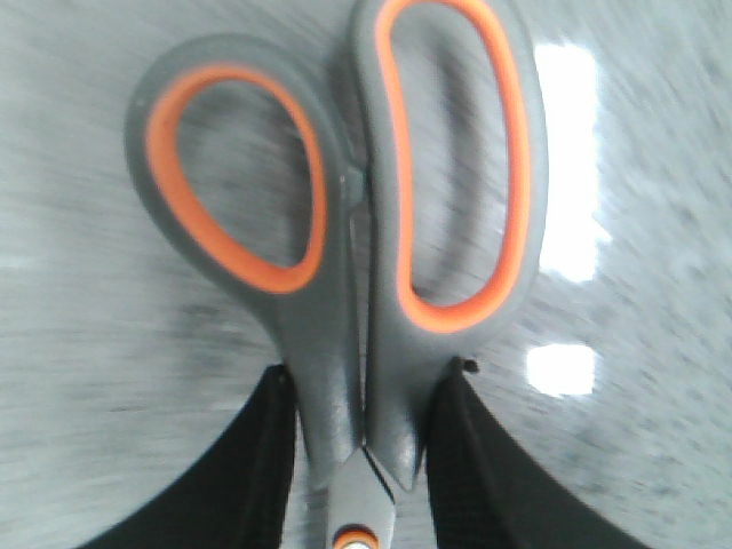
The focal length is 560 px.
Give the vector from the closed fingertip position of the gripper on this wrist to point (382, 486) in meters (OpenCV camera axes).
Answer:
(0.004, 0.018, 0.006)

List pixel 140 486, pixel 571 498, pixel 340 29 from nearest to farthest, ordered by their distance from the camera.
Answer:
1. pixel 571 498
2. pixel 340 29
3. pixel 140 486

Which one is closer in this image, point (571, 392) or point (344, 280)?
point (344, 280)

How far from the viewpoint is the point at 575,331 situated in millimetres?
149

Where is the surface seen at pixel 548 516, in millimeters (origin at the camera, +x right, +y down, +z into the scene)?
(22, 32, 68)

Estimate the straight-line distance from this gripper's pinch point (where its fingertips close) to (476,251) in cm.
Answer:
5.4

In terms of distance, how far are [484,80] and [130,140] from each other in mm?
83

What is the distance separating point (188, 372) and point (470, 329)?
8.9cm

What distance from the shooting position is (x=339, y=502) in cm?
12.1

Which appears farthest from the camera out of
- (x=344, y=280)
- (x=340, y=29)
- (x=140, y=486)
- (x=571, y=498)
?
(x=140, y=486)

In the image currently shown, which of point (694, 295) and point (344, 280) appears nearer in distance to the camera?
point (344, 280)

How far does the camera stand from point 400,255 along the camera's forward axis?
111 millimetres

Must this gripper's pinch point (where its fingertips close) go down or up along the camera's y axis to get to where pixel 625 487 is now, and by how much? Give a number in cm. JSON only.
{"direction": "down", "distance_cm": 3.1}

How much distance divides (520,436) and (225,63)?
12.1 centimetres

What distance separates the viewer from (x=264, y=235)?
153mm

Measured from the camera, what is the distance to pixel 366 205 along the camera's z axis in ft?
0.416

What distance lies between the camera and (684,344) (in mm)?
147

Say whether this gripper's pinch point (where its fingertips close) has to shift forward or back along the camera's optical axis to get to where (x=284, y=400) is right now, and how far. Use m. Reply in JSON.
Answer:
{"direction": "back", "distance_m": 0.018}

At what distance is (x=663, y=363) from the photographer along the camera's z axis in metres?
0.148

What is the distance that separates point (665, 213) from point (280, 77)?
10.0 centimetres

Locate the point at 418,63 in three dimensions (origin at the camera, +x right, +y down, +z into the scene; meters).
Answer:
(0.013, -0.047, 0.141)

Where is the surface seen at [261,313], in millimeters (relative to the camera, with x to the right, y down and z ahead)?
(-21, 13, 114)

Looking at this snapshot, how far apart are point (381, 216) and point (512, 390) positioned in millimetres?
72

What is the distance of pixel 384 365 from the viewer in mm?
114

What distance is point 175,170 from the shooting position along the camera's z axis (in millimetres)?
111

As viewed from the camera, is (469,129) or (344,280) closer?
(344,280)

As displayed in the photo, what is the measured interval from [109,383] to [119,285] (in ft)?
0.099
